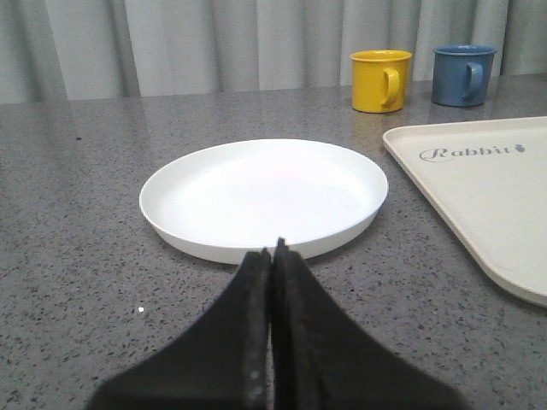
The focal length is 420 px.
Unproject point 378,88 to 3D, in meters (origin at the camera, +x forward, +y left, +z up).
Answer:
(0.538, -0.133, 0.125)

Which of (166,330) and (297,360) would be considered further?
(166,330)

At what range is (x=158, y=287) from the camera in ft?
0.807

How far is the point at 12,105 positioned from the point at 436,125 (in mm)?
665

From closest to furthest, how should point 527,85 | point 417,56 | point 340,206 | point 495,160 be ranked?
point 340,206 < point 495,160 < point 527,85 < point 417,56

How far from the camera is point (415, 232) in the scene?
0.936 feet

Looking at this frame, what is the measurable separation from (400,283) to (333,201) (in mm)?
106

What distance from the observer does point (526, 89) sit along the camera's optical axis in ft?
2.092

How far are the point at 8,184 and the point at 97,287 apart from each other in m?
0.216

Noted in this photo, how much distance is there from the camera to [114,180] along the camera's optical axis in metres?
0.395

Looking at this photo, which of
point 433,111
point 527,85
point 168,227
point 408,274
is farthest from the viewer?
point 527,85

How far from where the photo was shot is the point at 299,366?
0.225 ft

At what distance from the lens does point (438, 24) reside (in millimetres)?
689

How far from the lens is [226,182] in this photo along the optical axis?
0.375m

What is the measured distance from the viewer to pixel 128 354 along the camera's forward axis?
20.2cm

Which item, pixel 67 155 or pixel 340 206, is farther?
pixel 67 155

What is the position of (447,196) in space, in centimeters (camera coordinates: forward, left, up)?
(32.7, -13.4, -0.8)

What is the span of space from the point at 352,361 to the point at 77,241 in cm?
27.9

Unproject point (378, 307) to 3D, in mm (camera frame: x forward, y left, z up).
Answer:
(222, -55, -64)

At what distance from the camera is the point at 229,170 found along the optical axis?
39.5cm

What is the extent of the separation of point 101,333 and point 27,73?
2.078 ft

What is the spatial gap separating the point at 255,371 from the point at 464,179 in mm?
333

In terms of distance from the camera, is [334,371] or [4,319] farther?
[4,319]
